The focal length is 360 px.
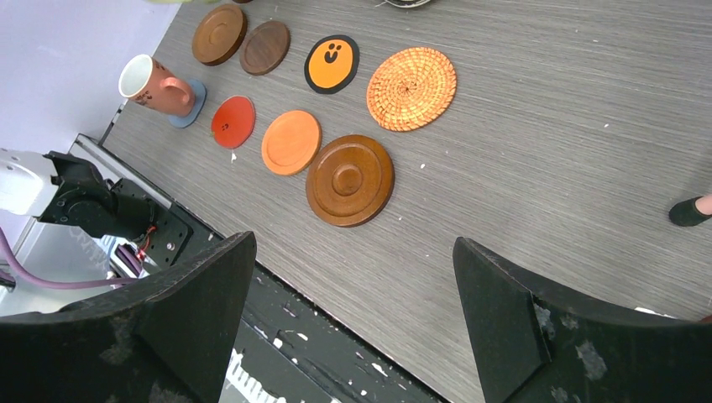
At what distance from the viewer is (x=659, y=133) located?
1.019ft

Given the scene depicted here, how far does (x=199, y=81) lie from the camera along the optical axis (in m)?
0.591

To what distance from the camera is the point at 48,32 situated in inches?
24.12

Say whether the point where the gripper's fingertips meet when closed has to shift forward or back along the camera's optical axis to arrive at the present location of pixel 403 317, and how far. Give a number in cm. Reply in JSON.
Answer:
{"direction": "forward", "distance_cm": 21.3}

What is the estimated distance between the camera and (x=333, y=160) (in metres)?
0.433

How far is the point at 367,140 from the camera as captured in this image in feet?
1.374

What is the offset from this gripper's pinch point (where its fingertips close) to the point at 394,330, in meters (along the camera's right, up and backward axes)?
(0.039, -0.111, -0.214)

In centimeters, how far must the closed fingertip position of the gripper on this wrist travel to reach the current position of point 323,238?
27.7

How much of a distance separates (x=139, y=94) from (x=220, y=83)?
117 mm

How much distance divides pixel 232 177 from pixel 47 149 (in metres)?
0.452

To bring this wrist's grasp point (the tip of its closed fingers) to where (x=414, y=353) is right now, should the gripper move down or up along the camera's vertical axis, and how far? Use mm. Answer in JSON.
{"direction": "down", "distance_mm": 129}

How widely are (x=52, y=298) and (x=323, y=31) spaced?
632 mm

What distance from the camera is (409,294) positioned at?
36.6cm

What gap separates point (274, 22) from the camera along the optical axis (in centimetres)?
54.7

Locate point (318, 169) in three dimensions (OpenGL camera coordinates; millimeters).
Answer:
(-48, 41, -438)

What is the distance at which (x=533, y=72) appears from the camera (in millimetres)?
369

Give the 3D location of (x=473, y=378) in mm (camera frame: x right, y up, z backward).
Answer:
(104, -157, -323)

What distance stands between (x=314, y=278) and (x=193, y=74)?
16.66 inches

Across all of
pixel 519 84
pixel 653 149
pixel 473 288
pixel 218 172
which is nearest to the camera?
pixel 473 288

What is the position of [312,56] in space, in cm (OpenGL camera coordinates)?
(-6.3, 20.2, -49.9)

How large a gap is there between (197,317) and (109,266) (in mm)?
590

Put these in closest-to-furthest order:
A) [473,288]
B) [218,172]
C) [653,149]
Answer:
[473,288] < [653,149] < [218,172]

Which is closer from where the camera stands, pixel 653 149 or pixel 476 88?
pixel 653 149

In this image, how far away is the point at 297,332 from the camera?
40.6cm

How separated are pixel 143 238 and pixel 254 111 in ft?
0.821

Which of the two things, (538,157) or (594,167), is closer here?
(594,167)

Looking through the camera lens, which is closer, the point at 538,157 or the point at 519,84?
the point at 538,157
